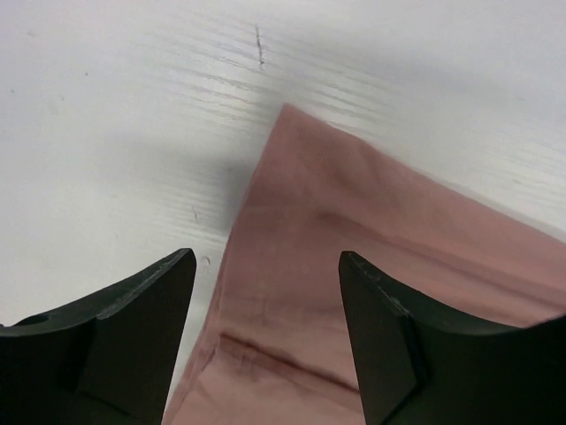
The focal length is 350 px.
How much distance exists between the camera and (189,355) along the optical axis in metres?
0.229

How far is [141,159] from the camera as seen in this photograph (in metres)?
0.192

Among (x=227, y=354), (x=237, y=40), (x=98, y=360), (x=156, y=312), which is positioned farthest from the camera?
(x=227, y=354)

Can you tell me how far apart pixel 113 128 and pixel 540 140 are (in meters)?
0.233

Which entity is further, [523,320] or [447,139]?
[523,320]

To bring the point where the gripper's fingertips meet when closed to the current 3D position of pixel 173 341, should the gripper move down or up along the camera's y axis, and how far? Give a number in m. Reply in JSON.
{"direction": "down", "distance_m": 0.027}

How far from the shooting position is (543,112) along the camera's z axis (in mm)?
182

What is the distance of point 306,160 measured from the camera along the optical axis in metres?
0.190

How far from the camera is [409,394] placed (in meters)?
0.071

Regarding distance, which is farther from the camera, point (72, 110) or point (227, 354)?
point (227, 354)

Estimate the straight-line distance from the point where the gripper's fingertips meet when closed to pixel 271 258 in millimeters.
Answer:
58

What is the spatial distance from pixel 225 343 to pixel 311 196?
11.0cm

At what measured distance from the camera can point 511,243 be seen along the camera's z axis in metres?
0.204

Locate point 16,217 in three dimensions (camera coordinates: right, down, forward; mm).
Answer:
(-156, -1, 202)

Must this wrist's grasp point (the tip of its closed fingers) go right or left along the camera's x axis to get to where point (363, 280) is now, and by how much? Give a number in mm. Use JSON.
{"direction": "right", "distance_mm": 32}

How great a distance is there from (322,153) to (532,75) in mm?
115

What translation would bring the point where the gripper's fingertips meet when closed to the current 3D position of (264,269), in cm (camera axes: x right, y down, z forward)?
(-0.3, 1.4, 5.9)

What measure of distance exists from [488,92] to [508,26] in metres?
0.031

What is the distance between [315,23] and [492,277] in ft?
0.589

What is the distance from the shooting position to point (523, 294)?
214mm

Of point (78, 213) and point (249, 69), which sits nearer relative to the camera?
point (249, 69)

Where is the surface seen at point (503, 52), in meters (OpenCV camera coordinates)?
(0.114, -0.084, 0.174)

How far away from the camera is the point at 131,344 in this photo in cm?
8.9

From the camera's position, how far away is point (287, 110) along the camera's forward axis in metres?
0.183

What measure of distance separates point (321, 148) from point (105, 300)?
0.134 meters

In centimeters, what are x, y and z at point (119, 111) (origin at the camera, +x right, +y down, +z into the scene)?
(-8.6, -5.7, 18.4)

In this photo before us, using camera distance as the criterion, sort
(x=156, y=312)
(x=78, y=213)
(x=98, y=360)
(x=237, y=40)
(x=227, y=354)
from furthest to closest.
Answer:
(x=227, y=354)
(x=78, y=213)
(x=237, y=40)
(x=156, y=312)
(x=98, y=360)
